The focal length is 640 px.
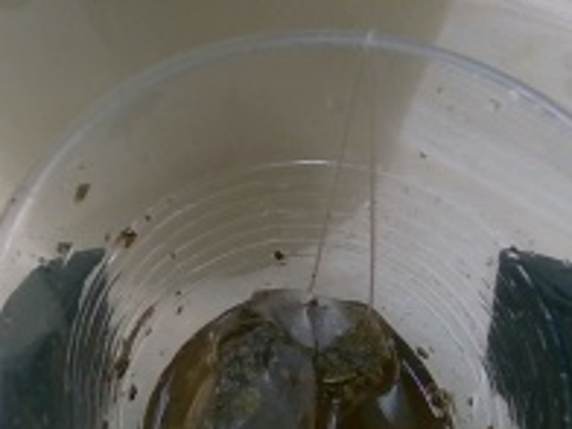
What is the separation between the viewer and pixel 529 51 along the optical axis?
0.224 m

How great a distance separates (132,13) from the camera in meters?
0.087

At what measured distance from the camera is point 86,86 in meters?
0.079

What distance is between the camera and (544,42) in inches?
8.94

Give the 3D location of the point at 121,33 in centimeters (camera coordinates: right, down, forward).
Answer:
(-2.3, -2.5, 8.9)

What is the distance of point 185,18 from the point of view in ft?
0.294

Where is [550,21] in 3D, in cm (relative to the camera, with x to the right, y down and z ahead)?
(9.2, -6.8, 23.3)

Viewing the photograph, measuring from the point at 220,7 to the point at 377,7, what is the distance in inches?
0.85

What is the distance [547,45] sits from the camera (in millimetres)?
226

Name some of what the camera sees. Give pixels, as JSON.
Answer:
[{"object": "used tea bag", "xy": [278, 383]}, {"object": "clear plastic cup", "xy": [109, 261]}]

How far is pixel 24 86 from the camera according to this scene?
3.20 inches

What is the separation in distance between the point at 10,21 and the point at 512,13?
194 millimetres

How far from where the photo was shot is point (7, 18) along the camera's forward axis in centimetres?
8.8
